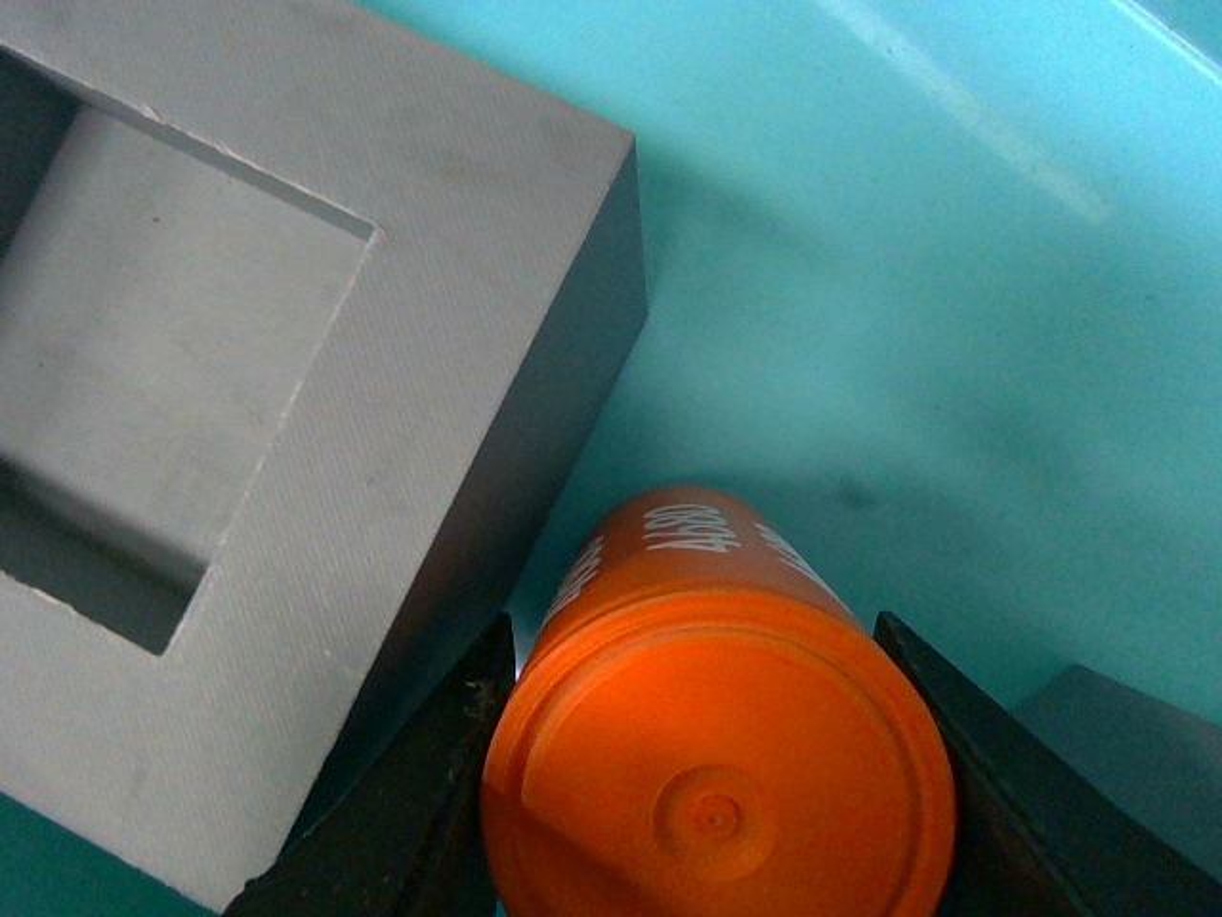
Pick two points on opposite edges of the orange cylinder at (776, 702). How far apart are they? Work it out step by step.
True size ≈ 3.8 cm
Edges: (510, 702), (921, 702)
Size in the image = 921 − 510 = 411 px
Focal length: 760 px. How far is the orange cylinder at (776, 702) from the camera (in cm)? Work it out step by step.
Distance from the camera = focal length × true size / size in the image = 760 × 3.8 / 411 = 7.0 cm
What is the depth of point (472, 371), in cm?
7.8
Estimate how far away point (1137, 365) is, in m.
0.147
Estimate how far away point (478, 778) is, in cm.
7.5
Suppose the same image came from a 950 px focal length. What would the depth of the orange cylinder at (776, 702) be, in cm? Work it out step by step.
Distance from the camera = focal length × true size / size in the image = 950 × 3.8 / 411 = 8.8 cm
